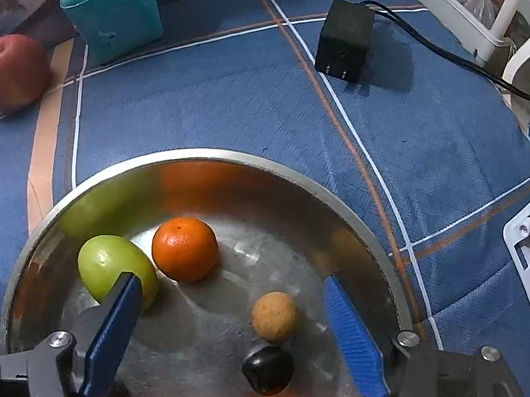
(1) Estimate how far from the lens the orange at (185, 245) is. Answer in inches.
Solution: Around 6.0 in.
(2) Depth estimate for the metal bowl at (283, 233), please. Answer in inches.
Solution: 6.8 in, roughly.
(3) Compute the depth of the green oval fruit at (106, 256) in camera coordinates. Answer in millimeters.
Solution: Approximately 148 mm.
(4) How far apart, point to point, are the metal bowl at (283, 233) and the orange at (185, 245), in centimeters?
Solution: It comes to 5.7 cm.
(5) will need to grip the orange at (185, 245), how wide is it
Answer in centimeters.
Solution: It's about 3.4 cm across.
